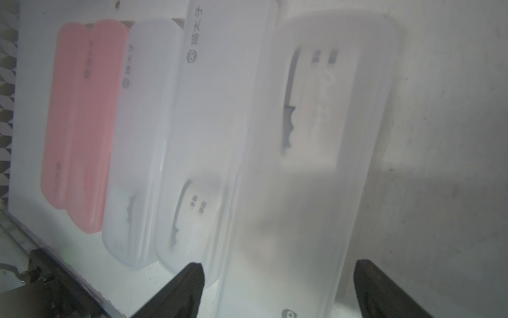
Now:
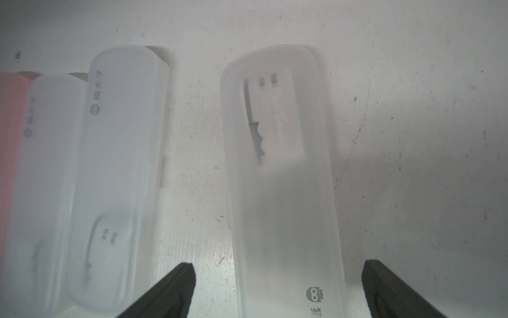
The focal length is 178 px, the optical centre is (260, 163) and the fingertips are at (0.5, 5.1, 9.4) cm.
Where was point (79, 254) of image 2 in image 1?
[167, 216]
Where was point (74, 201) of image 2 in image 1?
[165, 159]
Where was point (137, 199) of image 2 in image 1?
[230, 170]
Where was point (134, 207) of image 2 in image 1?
[226, 178]
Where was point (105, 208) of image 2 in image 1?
[195, 173]
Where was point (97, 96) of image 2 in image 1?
[194, 40]
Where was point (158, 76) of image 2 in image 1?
[268, 19]
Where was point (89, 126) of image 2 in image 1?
[184, 76]
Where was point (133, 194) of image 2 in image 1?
[226, 163]
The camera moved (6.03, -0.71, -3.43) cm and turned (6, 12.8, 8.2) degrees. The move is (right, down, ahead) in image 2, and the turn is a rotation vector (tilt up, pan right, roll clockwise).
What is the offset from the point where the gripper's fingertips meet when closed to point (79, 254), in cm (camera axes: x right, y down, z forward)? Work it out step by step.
Same point in image 1: (167, 216)
Lens distortion: small
With the camera's turn undone = (167, 216) rotated by (-6, -12.8, -8.2) degrees = (115, 267)
Shift in x = 115 - 79 = 36 px
Pixels from centre = 115 - 260 = -145 px
Depth = (focal length * move right - pixels from centre * move ahead) / shift = (178 * 6.03 - (-145) * (-3.43)) / 36 = (1073.34 - 497.35) / 36 = 575.99 / 36 = 16.0 cm
Right of the camera ≈ -16.4 cm
Down from the camera ≈ 7.6 cm
Offset = (right, down, depth) - fingertips = (-16.4, 7.6, 16.0) - (0.5, 5.1, 9.4) = (-16.9, 2.5, 6.6) cm
Is that point where the fingertips would close? no
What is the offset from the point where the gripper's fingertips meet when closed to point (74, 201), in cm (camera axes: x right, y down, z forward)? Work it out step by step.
Same point in image 1: (165, 159)
Lens distortion: small
With the camera's turn undone = (165, 159) rotated by (-6, -12.8, -8.2) degrees = (107, 198)
Shift in x = 107 - 74 = 33 px
Pixels from centre = 107 - 260 = -153 px
Depth = (focal length * move right - pixels from centre * move ahead) / shift = (178 * 6.03 - (-153) * (-3.43)) / 33 = (1073.34 - 524.79) / 33 = 548.55 / 33 = 16.6 cm
Right of the camera ≈ -17.5 cm
Down from the camera ≈ 3.3 cm
Offset = (right, down, depth) - fingertips = (-17.5, 3.3, 16.6) - (0.5, 5.1, 9.4) = (-18.0, -1.8, 7.2) cm
Is that point where the fingertips would close? no
